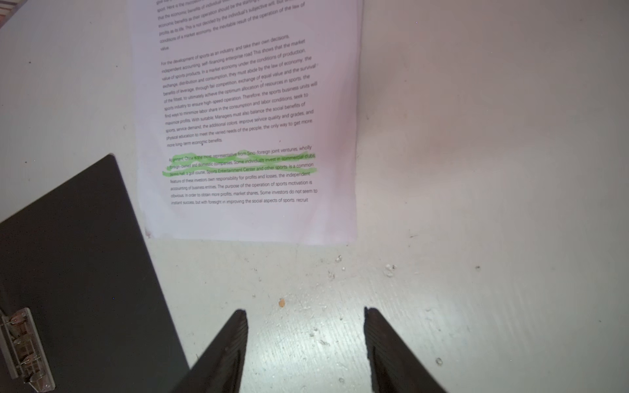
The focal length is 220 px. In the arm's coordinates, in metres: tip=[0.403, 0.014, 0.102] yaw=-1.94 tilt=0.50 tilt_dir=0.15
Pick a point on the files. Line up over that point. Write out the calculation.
Files: pixel (245, 119)
Spot straight below the gripper: (329, 257)
Error right in the image ≈ -0.072 m
Error up in the image ≈ 0.108 m
Image right, in the arm's axes = (cos(yaw), sin(yaw)) = (cos(-1.94), sin(-1.94)) = (-0.361, -0.933)
Image up, in the arm's axes = (-sin(yaw), cos(yaw)) = (0.933, -0.361)
Move = error right × image right + error up × image up = -0.072 × (-0.361, -0.933) + 0.108 × (0.933, -0.361) = (0.127, 0.028) m
Target = tip + move = (0.403, 0.014) + (0.127, 0.028) = (0.530, 0.042) m
Distance to move = √(0.127² + 0.028²) = 0.130 m
Lined up before the move (within 0.02 m)? 0.130 ≥ 0.02, so no
